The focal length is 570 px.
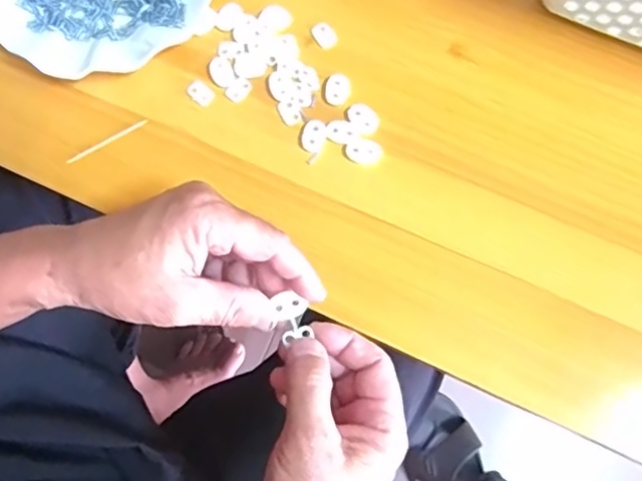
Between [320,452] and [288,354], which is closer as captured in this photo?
[320,452]

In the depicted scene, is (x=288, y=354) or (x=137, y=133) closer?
(x=288, y=354)

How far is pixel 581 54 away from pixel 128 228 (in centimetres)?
34.6

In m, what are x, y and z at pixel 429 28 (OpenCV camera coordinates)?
(0.078, -0.156, 0.427)

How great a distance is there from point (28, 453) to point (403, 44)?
395 mm

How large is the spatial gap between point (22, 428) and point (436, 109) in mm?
369

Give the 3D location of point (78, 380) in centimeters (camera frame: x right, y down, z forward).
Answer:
(-19.1, 11.0, 43.4)

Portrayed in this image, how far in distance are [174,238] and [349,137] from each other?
16.7 cm

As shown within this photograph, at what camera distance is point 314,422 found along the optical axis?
0.966ft

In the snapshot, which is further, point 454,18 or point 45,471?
point 454,18

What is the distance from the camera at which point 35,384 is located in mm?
415

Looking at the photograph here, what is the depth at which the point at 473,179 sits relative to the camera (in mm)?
409

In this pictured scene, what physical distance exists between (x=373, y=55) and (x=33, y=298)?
28.3cm

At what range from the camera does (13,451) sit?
14.90 inches

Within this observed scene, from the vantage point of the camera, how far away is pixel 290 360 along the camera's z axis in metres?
0.322

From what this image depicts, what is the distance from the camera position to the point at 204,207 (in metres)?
0.289

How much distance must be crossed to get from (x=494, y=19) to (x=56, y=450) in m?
0.443

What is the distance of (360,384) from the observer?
1.089ft

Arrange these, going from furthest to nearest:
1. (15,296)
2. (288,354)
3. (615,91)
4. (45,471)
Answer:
(615,91)
(45,471)
(288,354)
(15,296)

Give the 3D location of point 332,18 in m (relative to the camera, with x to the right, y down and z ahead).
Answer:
(0.007, -0.165, 0.426)

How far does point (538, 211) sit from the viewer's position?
41.2 cm

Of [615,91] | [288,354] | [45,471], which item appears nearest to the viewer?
[288,354]

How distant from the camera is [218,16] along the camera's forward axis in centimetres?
41.8
